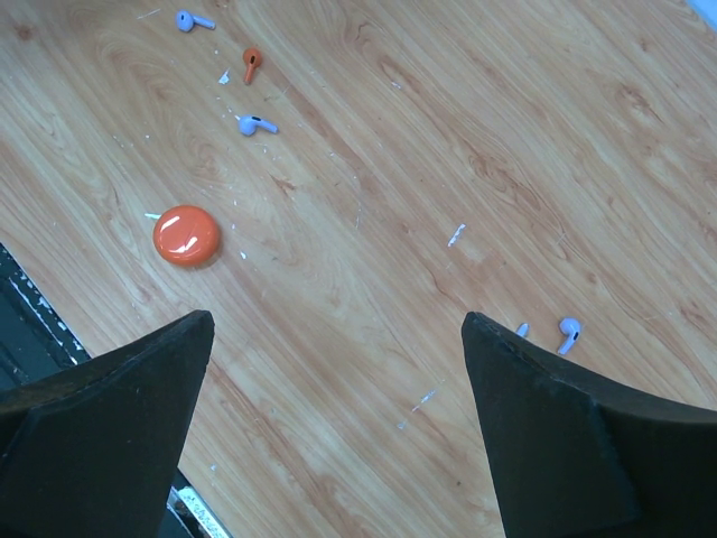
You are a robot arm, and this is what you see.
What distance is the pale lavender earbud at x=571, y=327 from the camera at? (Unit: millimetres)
Roughly 377 millimeters
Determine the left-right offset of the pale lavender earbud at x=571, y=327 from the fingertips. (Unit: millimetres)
Right 195 millimeters
